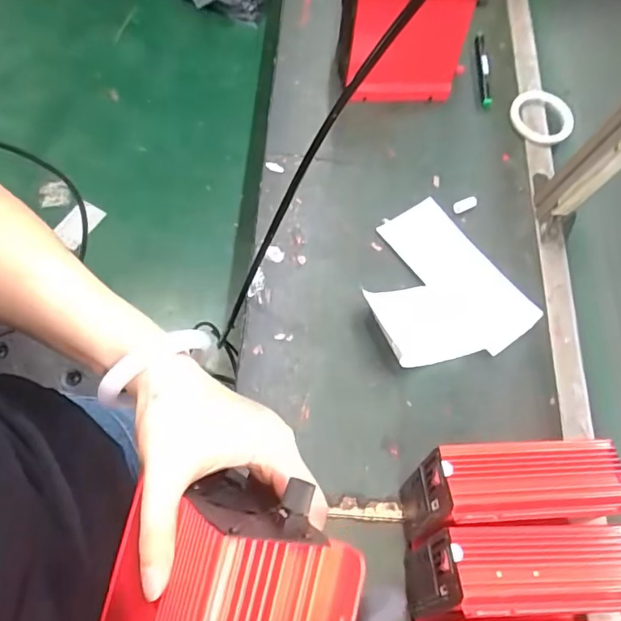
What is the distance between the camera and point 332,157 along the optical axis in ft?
2.32

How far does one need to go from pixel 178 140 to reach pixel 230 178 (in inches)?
7.64

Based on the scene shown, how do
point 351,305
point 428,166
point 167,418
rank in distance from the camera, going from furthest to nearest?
1. point 428,166
2. point 351,305
3. point 167,418

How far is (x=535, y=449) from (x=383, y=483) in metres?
0.17

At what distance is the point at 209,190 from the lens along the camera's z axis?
148.7 centimetres

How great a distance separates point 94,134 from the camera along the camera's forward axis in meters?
1.47

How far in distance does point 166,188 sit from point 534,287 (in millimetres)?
1145

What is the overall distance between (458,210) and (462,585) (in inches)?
18.46

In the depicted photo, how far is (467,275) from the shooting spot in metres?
0.66

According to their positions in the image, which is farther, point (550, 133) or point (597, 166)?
point (550, 133)

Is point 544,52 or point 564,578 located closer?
point 564,578

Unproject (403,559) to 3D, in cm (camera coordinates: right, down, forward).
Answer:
(9.8, 26.2, 53.1)

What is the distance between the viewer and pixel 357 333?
61.8 cm

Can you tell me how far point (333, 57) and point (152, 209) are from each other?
89.1 centimetres

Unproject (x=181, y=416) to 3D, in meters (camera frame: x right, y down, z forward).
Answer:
(-0.070, 0.058, 0.275)

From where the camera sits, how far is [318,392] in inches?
23.47

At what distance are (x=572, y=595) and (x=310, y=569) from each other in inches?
11.49

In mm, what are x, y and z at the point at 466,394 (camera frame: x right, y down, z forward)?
(188, 101, 607)

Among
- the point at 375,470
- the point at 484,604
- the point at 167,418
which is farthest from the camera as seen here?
the point at 375,470

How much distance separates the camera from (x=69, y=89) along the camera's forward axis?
4.806ft

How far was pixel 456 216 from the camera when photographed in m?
0.69

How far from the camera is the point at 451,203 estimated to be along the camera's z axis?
0.69 meters

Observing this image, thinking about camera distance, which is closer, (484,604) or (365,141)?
(484,604)
